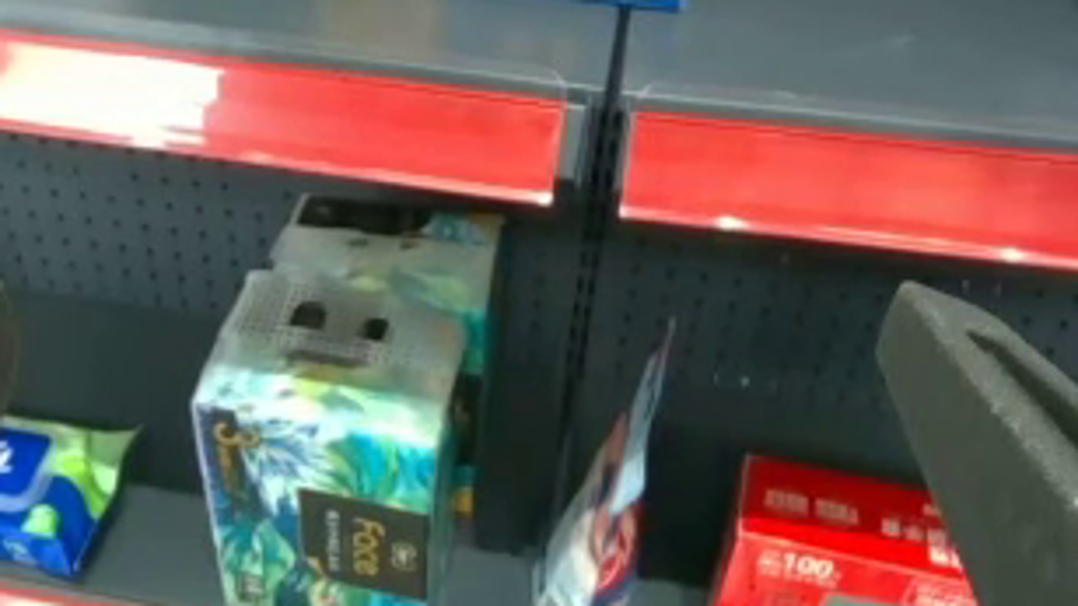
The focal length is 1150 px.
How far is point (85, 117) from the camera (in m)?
0.476
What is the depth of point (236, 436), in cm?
61.8
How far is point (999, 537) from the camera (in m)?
0.103
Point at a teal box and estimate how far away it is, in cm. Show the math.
Location: (327, 380)
Edges: (200, 449), (448, 467)
Size in the image = √((448 - 200)² + (467 - 449)²) = 249 px
Real size ≈ 13.7 cm
Depth = focal length · real size / size in the image = 1150 · 13.7 / 249 = 63.3 cm
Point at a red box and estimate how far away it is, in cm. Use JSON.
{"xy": [841, 583], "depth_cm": 64.3}
